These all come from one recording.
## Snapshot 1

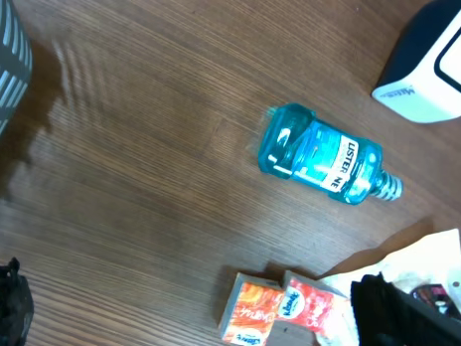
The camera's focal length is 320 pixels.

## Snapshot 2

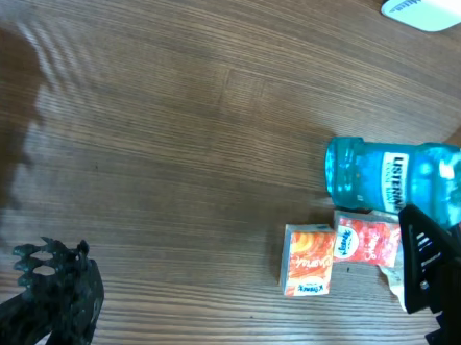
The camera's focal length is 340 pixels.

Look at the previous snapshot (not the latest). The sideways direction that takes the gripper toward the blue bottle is right.
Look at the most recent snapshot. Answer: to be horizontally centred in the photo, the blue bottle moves left.
